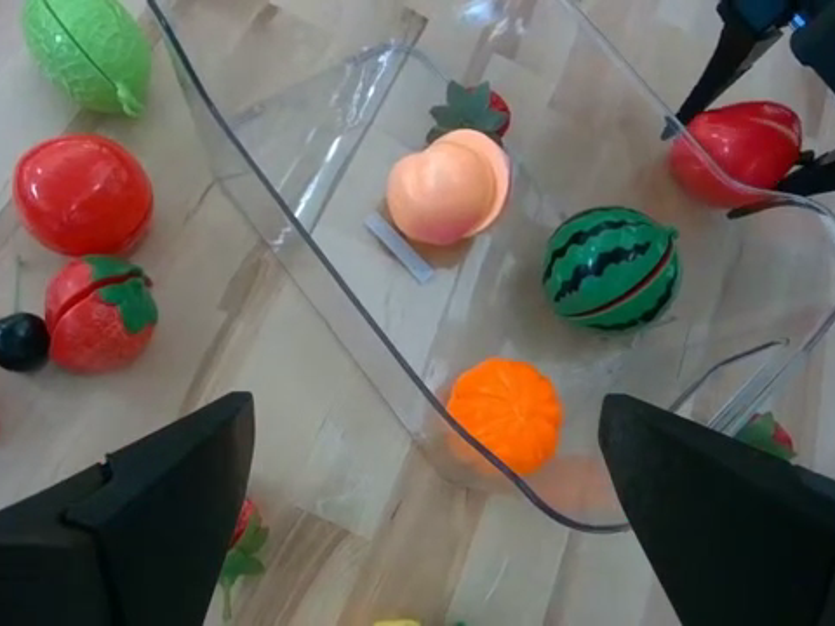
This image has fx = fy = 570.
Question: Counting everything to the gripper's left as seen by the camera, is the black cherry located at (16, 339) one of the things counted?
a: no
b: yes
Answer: b

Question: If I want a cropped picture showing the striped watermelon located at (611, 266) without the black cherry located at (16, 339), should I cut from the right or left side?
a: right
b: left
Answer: b

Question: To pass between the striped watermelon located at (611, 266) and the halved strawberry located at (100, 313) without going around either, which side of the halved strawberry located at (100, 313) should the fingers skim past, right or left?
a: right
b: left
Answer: a

